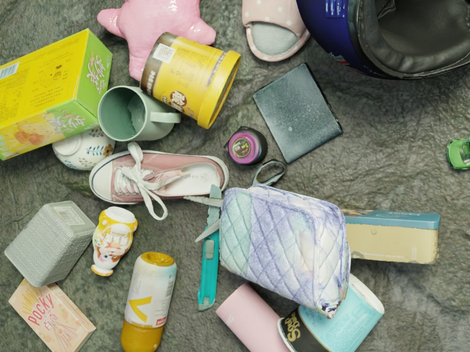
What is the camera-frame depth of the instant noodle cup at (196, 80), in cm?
81.6
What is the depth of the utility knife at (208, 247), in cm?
86.6
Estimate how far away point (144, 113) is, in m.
0.823
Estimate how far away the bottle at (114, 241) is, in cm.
92.2
